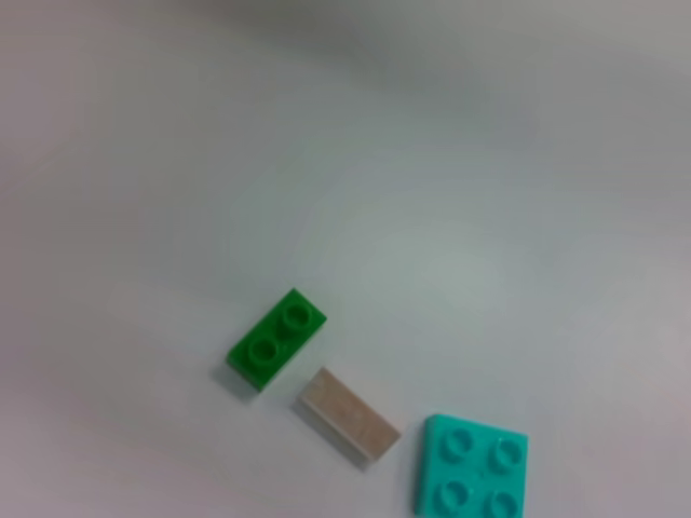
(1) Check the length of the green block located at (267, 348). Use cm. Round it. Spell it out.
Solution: Three centimetres.
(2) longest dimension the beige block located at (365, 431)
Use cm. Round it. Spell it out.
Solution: Three centimetres.
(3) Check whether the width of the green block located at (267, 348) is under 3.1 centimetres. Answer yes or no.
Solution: Yes.
